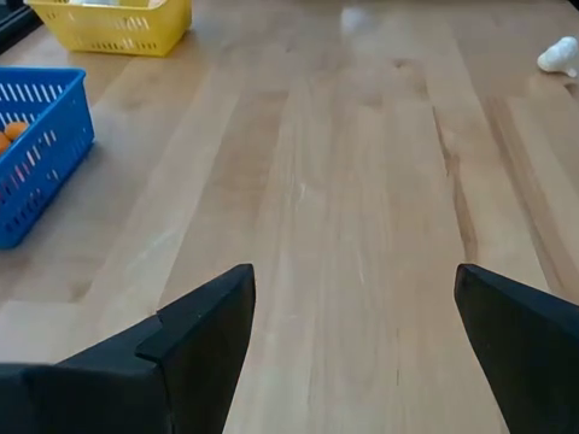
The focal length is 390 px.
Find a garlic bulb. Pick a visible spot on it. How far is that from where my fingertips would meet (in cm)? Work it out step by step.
Where the fingertips would meet: at (356, 289), depth ≈ 11.0 cm
Garlic bulb: at (554, 60), depth ≈ 40.7 cm
Forward = object depth - fingertip depth = 40.7 - 11.0 = 29.7 cm
Right of the fingertips ≈ 23.6 cm
Down from the fingertips ≈ -18.8 cm
Straight-line distance = √(forward² + right² + down²) = √(29.7² + 23.6² + (-18.8)²) = 42.3 cm
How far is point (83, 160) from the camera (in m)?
0.320
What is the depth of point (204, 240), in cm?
26.3
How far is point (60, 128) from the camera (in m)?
0.284
